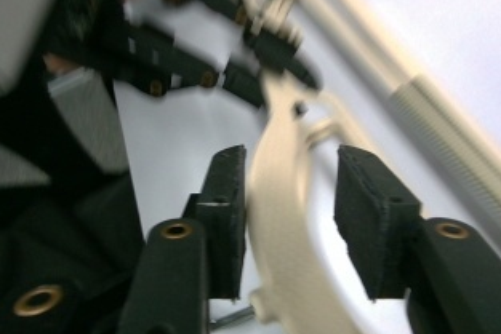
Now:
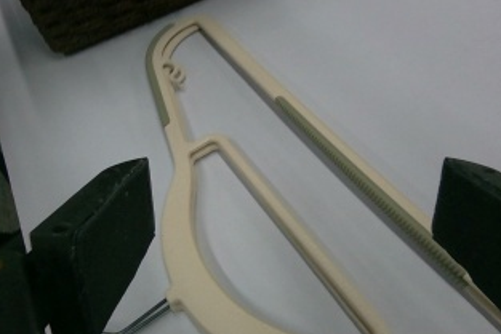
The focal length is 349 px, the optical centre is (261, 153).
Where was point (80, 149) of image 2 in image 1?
[190, 114]
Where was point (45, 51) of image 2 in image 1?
[157, 1]
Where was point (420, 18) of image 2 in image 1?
out of view
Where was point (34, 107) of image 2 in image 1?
hidden
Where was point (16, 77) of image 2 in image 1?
hidden
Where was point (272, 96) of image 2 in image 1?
[409, 73]
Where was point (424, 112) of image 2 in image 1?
out of view
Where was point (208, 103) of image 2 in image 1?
[329, 74]
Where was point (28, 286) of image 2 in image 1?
on the gripper
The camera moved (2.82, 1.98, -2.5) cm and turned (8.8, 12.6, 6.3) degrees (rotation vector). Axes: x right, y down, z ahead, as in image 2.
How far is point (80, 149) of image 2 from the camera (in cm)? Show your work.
In image 1: (190, 114)
Lens distortion: small
Without the rotation = (190, 114) rotated by (-8.8, -12.6, -6.3) degrees = (104, 180)
Parallax in y = 180 - 149 = 31 px
Pixels from centre = 180 - 153 = 27 px
Depth = (focal length * move down - pixels from centre * move ahead) / parallax = (349 * 1.98 - 27 * (-2.5)) / 31 = (691.02 - (-67.5)) / 31 = 758.52 / 31 = 24.5 cm
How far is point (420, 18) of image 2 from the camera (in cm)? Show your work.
In image 1: out of view, so can't triangulate
Depth ≈ 29.3 cm
